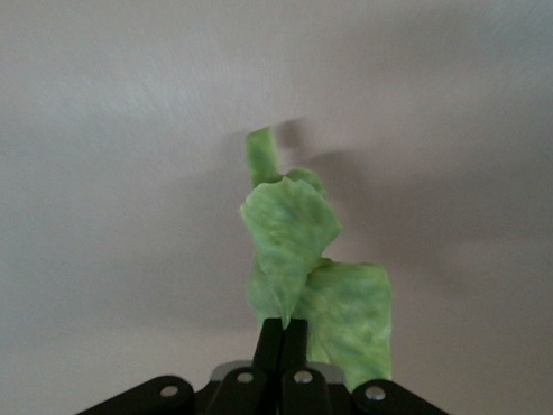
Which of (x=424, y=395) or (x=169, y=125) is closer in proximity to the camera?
(x=169, y=125)

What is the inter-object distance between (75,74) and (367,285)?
0.651 feet

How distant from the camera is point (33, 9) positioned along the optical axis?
0.24m

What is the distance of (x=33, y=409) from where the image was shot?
1.068 feet

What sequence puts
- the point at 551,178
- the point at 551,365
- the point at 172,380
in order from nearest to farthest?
the point at 172,380
the point at 551,178
the point at 551,365

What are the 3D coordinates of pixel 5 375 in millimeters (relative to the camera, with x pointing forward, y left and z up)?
(319, 187, -116)

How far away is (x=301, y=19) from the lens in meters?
0.22

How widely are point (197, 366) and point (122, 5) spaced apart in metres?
0.22

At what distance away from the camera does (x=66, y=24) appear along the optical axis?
0.24 m

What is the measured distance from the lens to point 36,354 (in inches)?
12.22

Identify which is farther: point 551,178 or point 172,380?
point 551,178

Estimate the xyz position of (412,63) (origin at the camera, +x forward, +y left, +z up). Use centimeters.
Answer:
(22.1, -7.1, 7.6)

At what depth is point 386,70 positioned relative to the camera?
22.4 centimetres

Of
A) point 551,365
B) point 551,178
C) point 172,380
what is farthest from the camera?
point 551,365

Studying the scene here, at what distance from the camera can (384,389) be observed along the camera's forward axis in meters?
0.11

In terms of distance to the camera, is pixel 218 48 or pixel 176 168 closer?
pixel 218 48

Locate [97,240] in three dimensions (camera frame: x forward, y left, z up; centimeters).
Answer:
(27.7, 11.0, -2.0)

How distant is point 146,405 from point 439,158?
189 mm

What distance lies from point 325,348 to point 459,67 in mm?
159

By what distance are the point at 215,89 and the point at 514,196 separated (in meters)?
0.18

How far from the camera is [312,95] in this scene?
23.3 centimetres

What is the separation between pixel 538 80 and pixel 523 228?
8.3 centimetres

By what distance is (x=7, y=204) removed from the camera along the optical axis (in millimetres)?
278
